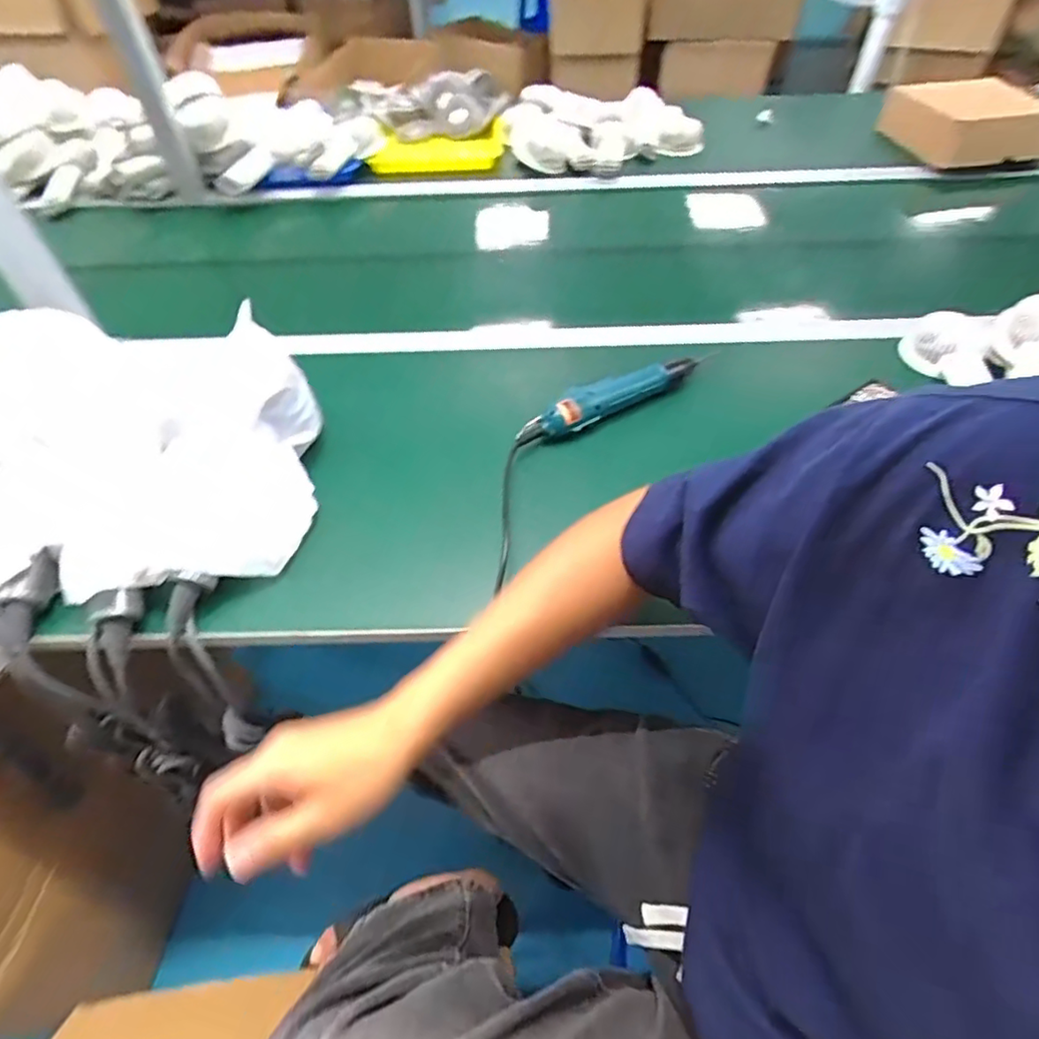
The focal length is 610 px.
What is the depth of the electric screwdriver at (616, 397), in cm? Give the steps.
Edges: (515, 439), (692, 358)
True size across the view ≈ 22.0 cm
Apparent size = sqrt((692 - 515)^2 + (439 - 358)^2) = 195 px
Depth = focal length * true size / apparent size = 610 * 22.0 / 195 = 68.8 cm
